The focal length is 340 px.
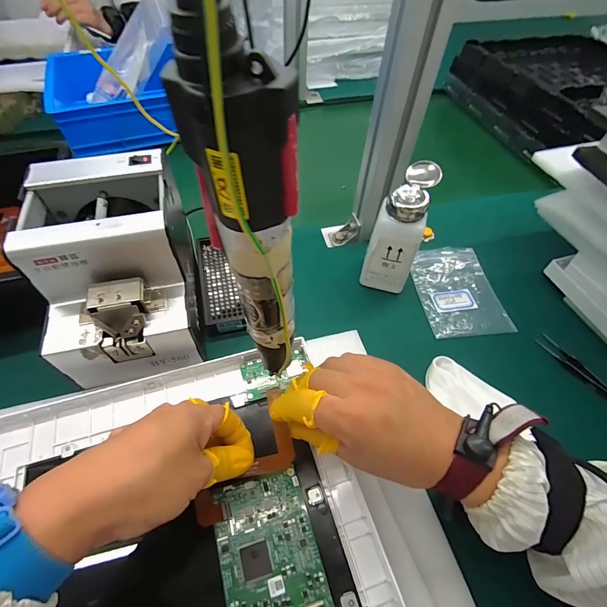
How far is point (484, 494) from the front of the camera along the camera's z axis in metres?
0.22

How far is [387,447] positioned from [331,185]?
2.353ft

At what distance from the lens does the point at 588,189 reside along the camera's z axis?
0.36 meters

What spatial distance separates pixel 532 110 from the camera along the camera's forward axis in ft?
2.02

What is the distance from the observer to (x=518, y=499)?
209 millimetres

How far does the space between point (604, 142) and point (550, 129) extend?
0.29 meters

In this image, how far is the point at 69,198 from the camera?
331mm

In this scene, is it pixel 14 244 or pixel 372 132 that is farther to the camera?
pixel 372 132

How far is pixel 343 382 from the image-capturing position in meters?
0.24

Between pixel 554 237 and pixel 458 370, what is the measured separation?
0.740ft

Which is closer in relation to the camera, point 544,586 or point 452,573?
point 544,586

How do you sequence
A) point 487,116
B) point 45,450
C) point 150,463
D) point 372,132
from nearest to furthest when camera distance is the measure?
1. point 150,463
2. point 45,450
3. point 372,132
4. point 487,116

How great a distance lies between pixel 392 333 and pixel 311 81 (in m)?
0.68

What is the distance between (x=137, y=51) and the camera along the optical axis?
1.764ft

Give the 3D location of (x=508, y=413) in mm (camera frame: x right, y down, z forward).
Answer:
(137, 74, 235)

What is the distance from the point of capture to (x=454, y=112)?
748 millimetres

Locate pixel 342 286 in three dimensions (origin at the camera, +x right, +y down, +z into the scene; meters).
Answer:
(0.048, -0.021, 0.439)

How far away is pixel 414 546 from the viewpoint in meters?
0.27

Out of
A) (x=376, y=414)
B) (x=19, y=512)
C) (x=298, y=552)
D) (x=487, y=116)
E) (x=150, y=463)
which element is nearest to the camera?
(x=19, y=512)

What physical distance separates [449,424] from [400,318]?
0.19 metres

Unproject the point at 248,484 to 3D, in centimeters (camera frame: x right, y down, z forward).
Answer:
(-4.5, 14.6, 27.0)

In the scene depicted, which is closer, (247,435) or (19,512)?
(19,512)

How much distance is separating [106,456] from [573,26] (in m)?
1.12
